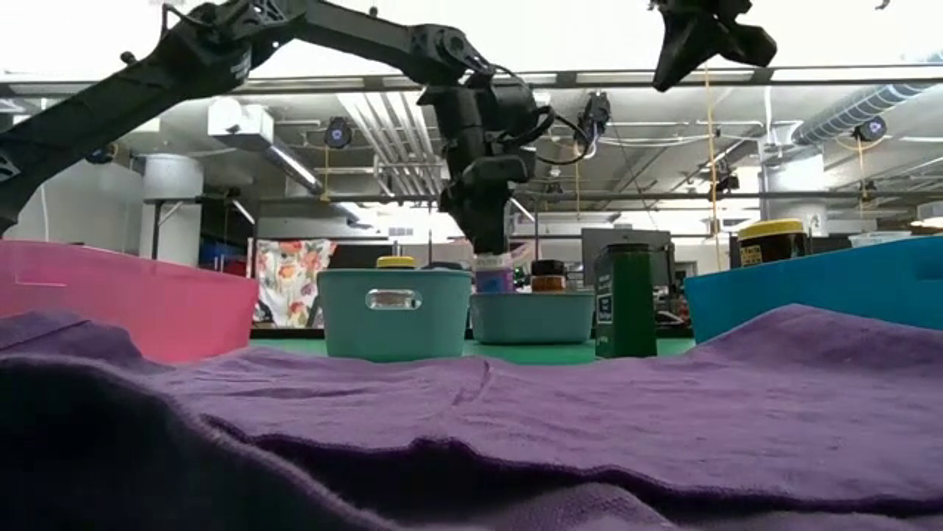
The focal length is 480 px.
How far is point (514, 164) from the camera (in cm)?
51.7
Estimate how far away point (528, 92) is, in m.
0.620
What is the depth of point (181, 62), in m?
0.446
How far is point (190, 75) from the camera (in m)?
0.449
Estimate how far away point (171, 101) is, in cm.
47.0
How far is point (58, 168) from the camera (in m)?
0.429
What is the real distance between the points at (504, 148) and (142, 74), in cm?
37.6
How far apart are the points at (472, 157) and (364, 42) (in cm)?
17.5
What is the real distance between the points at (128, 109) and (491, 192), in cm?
35.5
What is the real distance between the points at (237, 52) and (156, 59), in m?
0.070
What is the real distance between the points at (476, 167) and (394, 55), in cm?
18.2
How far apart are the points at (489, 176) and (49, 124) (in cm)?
39.0
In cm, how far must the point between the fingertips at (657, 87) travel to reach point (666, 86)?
0.9
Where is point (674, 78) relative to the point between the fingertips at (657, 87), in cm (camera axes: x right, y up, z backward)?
1.3, 0.5, 1.1
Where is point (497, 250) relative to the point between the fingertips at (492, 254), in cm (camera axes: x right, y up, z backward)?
0.4, 0.5, 2.3
